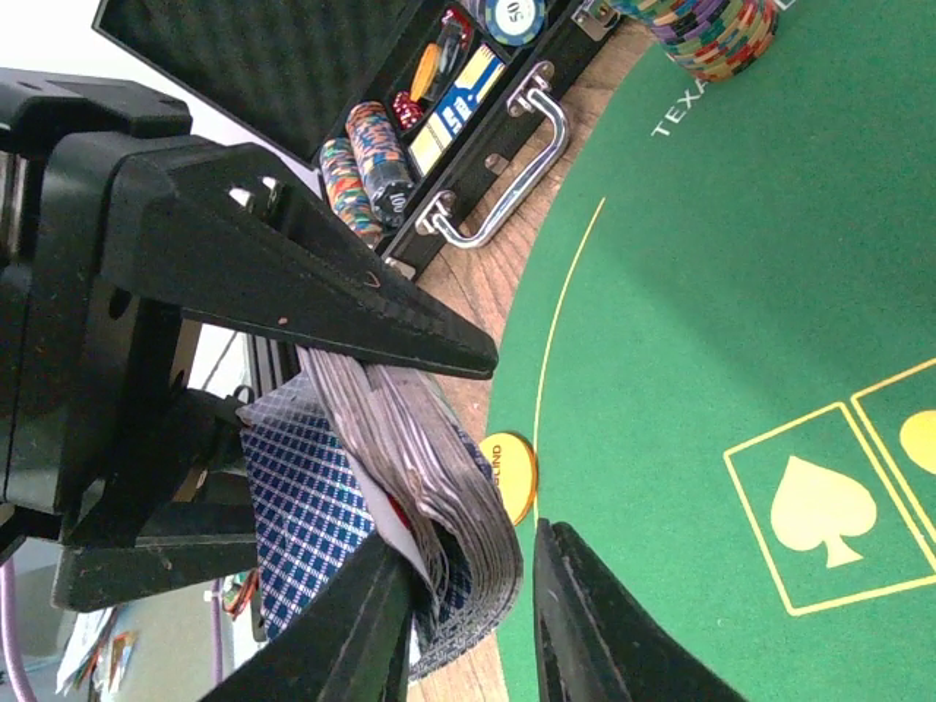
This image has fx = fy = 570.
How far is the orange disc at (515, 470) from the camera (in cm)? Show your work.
Actual size ~ 4.2 cm
Endpoints: (500, 433), (531, 507)
Apparent size = sqrt((531 - 500)**2 + (507 - 433)**2) = 80 px
Distance = focal length * actual size / apparent size = 570 * 4.2 / 80 = 29.9 cm
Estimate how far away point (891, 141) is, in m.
0.195
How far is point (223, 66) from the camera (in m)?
0.494
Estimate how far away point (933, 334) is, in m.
0.170
